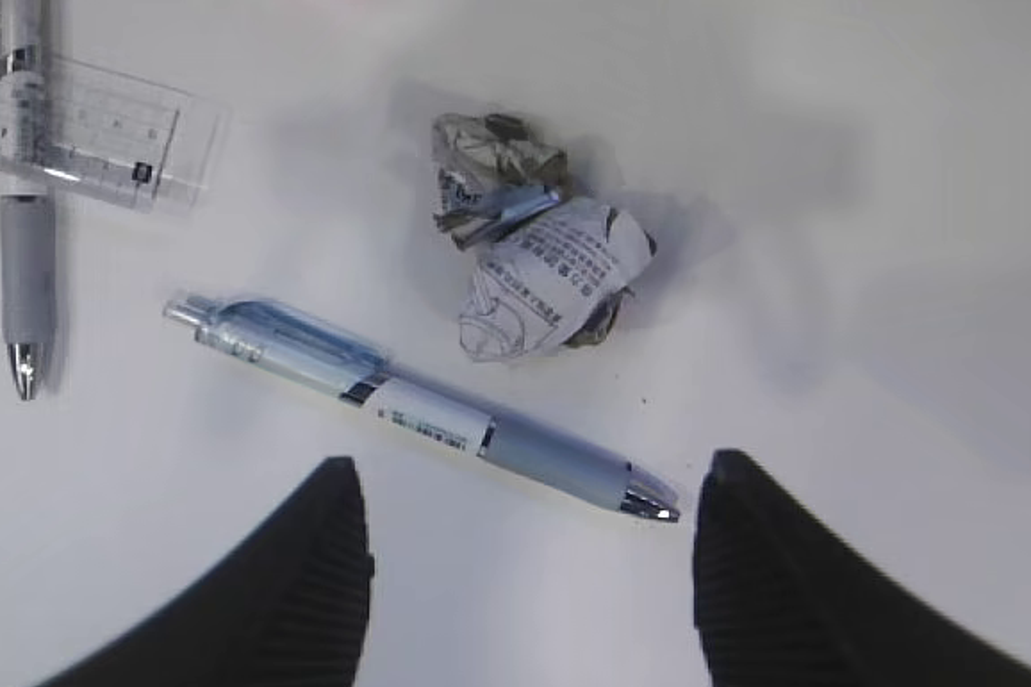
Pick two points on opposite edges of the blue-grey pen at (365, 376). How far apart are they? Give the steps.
Actual span: about 14.9 cm
Edge pixels: (179, 297), (677, 509)
Span in pixels = sqrt((677 - 179)^2 + (509 - 297)^2) = 541 px
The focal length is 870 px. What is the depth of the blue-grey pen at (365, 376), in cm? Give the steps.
Depth = focal length * actual span / span in pixels = 870 * 14.9 / 541 = 24.0 cm
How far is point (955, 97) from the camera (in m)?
0.23
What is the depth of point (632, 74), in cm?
24.0
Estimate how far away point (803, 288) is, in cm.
23.7
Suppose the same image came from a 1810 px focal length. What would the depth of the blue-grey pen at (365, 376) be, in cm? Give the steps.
Depth = focal length * actual span / span in pixels = 1810 * 14.9 / 541 = 49.9 cm
